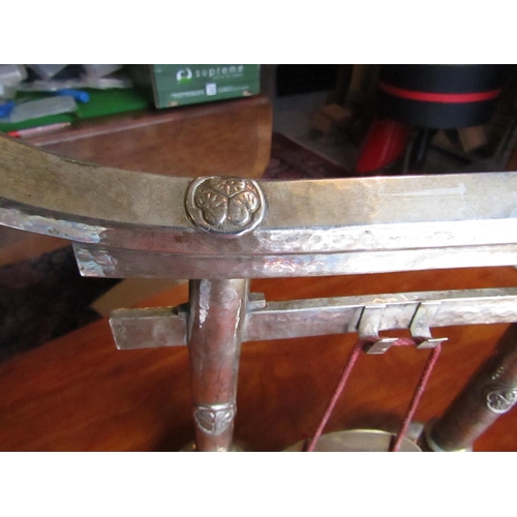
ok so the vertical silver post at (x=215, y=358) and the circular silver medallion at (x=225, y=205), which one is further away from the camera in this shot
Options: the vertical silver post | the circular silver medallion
the vertical silver post
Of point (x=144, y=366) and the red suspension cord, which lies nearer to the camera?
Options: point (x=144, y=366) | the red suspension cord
the red suspension cord
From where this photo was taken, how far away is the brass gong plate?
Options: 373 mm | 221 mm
373 mm
